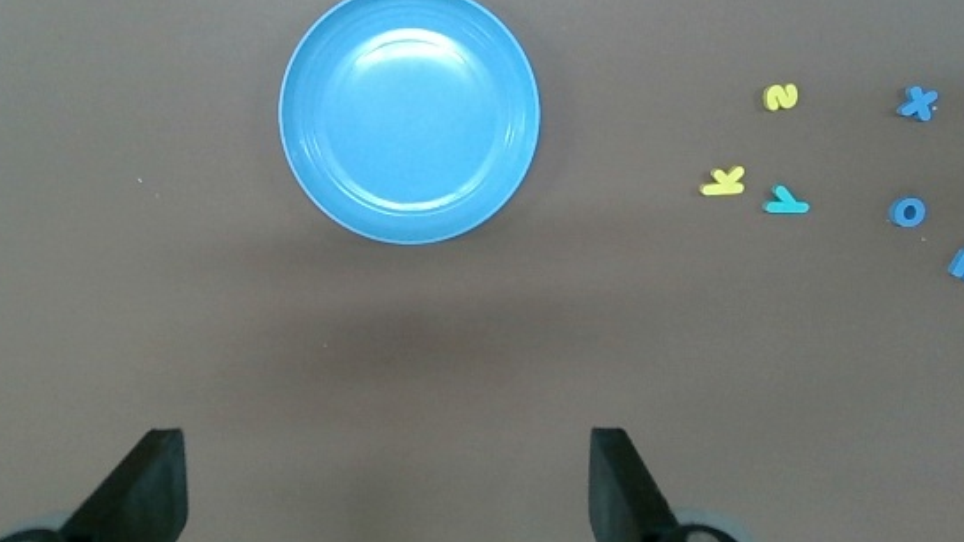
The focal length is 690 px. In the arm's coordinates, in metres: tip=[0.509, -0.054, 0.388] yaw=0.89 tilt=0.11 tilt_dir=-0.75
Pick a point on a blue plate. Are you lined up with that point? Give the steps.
Blue plate: pixel (410, 116)
Where the gripper would land: (422, 169)
Gap right in the picture ≈ -0.009 m
Gap up in the picture ≈ 0.041 m
Picture right, in the arm's axes = (cos(yaw), sin(yaw)) = (cos(0.89), sin(0.89)) = (0.629, 0.777)
Picture up, in the arm's axes = (-sin(yaw), cos(yaw)) = (-0.777, 0.629)
Move = gap right · picture right + gap up · picture up = -0.009 · (0.629, 0.777) + 0.041 · (-0.777, 0.629) = (-0.038, 0.019) m
Target = tip + move = (0.509, -0.054) + (-0.038, 0.019) = (0.471, -0.035) m
Distance to move = √((-0.038)² + 0.019²) = 0.042 m
Lined up (within 0.02 m)? 0.042 ≥ 0.02, so no
